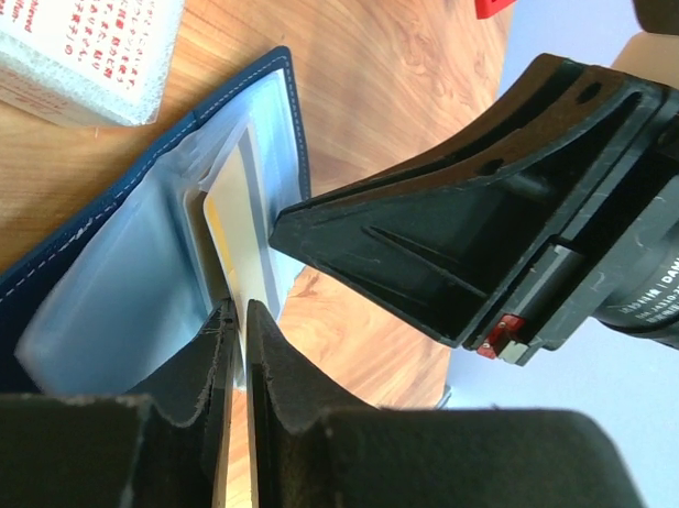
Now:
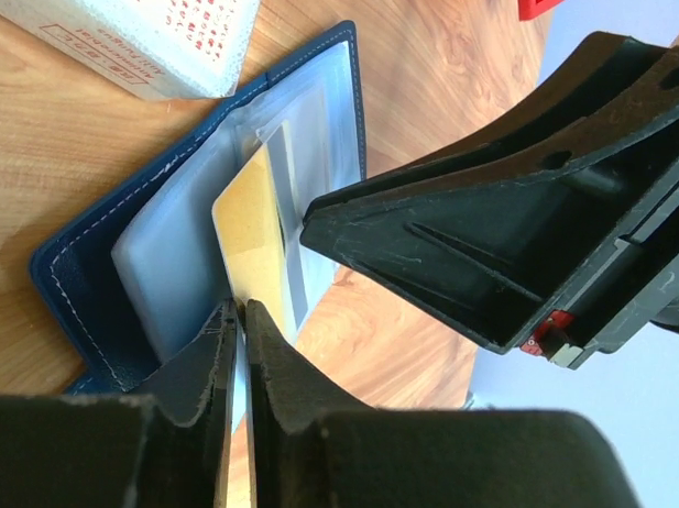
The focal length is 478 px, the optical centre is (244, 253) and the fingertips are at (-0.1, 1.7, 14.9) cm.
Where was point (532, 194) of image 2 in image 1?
[471, 197]
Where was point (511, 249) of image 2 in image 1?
[457, 248]
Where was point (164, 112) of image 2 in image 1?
[91, 137]
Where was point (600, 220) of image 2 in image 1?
[532, 221]
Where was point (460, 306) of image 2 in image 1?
[415, 302]
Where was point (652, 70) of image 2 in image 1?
[572, 87]
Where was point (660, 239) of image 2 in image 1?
[589, 240]
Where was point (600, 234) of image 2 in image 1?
[532, 234]
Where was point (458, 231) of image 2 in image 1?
[410, 233]
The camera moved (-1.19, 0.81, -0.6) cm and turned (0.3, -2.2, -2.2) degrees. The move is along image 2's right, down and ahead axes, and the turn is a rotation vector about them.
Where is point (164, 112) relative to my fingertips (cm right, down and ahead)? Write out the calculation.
In image 1: (91, 137)
Lens distortion: small
Corrected for the turn = (91, 137) rotated by (-0.3, 2.2, 2.2) degrees = (116, 136)
Parallax in x = 116 - 164 = -48 px
Pixels from centre = 116 - 244 = -128 px
Depth = (focal length * move right - pixels from centre * move ahead) / parallax = (478 * (-1.19) - (-128) * (-0.6)) / (-48) = (-568.82 - 76.8) / (-48) = -645.62 / (-48) = 13.5 cm
Right of the camera = (x - centre x) * depth / focal length = (164 - 244) * 13.5 / 478 = -2.3 cm
Down from the camera = (y - centre y) * depth / focal length = (112 - 253) * 13.5 / 478 = -4.0 cm
Offset = (right, down, depth) - fingertips = (-2.3, -4.0, 13.5) - (-0.1, 1.7, 14.9) = (-2.2, -5.7, -1.4) cm
If I closed now, would that point be between the fingertips? no
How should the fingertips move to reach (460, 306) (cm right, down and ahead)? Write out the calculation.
In image 1: (415, 302)
Lens distortion: small
Corrected for the turn = (415, 302) rotated by (-0.3, 2.2, 2.2) degrees = (434, 312)
Parallax in x = 434 - 460 = -26 px
Pixels from centre = 434 - 244 = 190 px
Depth = (focal length * move right - pixels from centre * move ahead) / parallax = (478 * (-1.19) - 190 * (-0.6)) / (-26) = (-568.82 - (-114)) / (-26) = -454.82 / (-26) = 17.5 cm
Right of the camera = (x - centre x) * depth / focal length = (460 - 244) * 17.5 / 478 = 7.9 cm
Down from the camera = (y - centre y) * depth / focal length = (306 - 253) * 17.5 / 478 = 1.9 cm
Offset = (right, down, depth) - fingertips = (7.9, 1.9, 17.5) - (-0.1, 1.7, 14.9) = (8.0, 0.2, 2.6) cm
If I closed now, would that point be between the fingertips? no
